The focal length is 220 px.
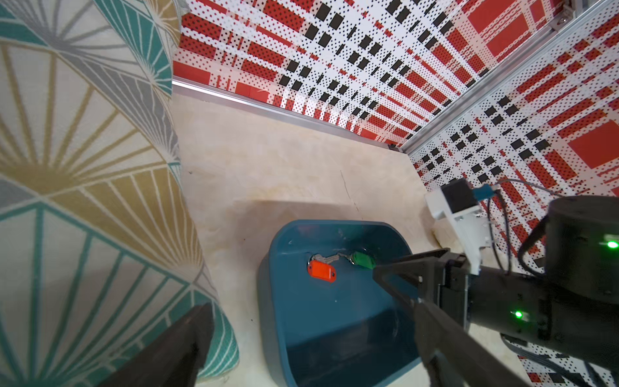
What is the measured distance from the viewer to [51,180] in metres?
0.095

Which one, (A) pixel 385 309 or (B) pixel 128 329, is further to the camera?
(A) pixel 385 309

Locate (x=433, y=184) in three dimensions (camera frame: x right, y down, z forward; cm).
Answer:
(41.7, -2.8, 73.2)

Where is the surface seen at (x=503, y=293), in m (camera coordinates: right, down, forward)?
(0.178, 0.086, 0.200)

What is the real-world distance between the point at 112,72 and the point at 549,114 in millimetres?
807

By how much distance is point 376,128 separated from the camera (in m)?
0.665

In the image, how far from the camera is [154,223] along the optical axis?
12.9 centimetres

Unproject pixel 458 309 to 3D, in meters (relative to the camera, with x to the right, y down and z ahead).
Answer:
(0.138, 0.100, 0.202)

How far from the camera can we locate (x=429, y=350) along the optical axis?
8.6 cm

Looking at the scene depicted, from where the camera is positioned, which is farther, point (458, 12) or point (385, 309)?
point (458, 12)

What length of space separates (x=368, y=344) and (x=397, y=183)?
39.6 cm

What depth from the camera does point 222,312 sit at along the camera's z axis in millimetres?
155

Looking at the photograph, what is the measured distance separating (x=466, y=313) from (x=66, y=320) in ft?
0.897

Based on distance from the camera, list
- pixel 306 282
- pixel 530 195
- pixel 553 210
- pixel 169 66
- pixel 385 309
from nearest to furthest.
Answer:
pixel 553 210, pixel 169 66, pixel 306 282, pixel 385 309, pixel 530 195

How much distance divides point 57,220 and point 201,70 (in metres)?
0.377

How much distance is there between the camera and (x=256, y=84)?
44.9cm

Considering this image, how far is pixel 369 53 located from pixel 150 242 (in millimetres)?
500

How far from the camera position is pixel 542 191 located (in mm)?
522

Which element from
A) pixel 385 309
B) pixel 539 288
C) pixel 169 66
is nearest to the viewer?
pixel 539 288

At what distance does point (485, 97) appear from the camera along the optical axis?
61.5 centimetres

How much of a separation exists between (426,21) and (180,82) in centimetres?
47.1

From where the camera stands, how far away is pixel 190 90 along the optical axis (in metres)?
0.367

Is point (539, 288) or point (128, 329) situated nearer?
point (128, 329)
